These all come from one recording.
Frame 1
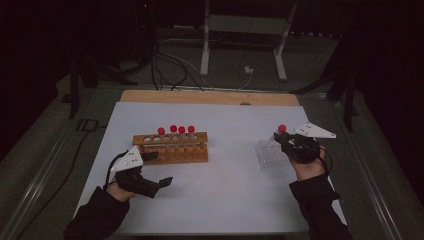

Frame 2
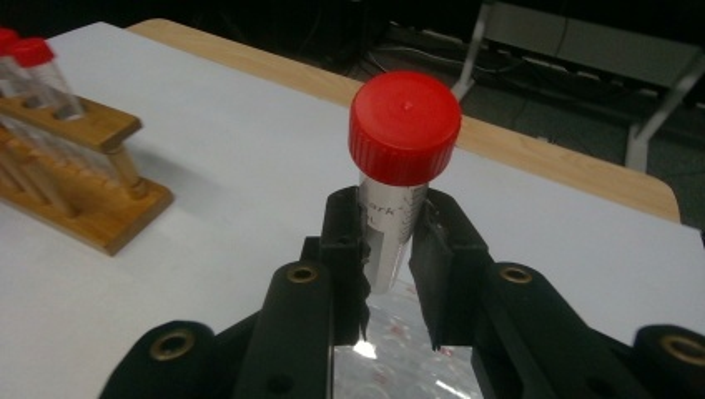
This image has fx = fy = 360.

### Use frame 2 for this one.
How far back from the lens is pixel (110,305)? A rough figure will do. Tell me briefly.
Pixel (110,305) appears at a camera distance of 0.25 m.

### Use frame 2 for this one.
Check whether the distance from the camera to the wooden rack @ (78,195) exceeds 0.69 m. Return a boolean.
False

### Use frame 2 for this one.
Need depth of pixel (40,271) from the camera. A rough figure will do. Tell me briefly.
Relative to the camera, pixel (40,271) sits at a depth of 0.26 m.

